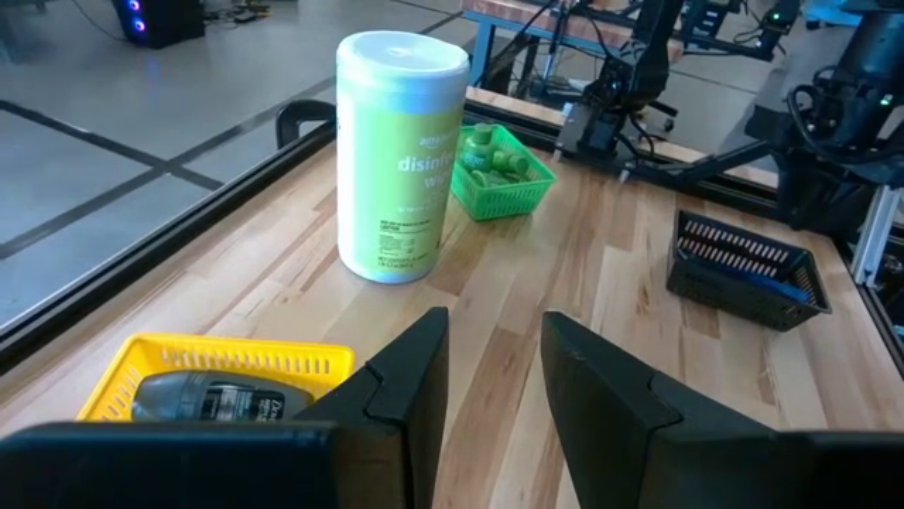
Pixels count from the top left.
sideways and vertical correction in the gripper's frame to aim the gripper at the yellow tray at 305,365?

11.9 centimeters left / 13.0 centimeters down

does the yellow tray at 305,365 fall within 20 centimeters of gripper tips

no

